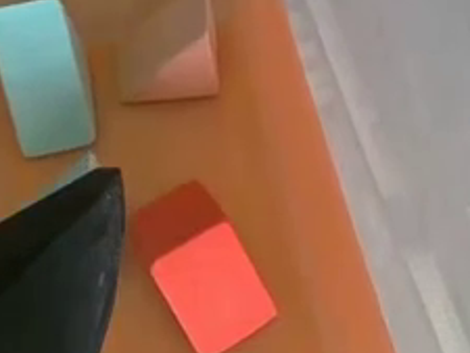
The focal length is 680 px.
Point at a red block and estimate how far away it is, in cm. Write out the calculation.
Pixel: (182, 234)
Edges: (161, 199), (243, 339)
Size in the image = √((243 - 161)² + (339 - 199)²) = 162 px
True size ≈ 5.6 cm
Distance = focal length × true size / size in the image = 680 × 5.6 / 162 = 23.5 cm
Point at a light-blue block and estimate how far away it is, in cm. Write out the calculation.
Pixel: (30, 30)
Edges: (23, 2), (65, 149)
Size in the image = √((65 - 23)² + (149 - 2)²) = 153 px
True size ≈ 5.7 cm
Distance = focal length × true size / size in the image = 680 × 5.7 / 153 = 25.3 cm
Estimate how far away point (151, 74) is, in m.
0.259
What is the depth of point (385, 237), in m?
0.241
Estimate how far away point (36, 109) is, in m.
0.255
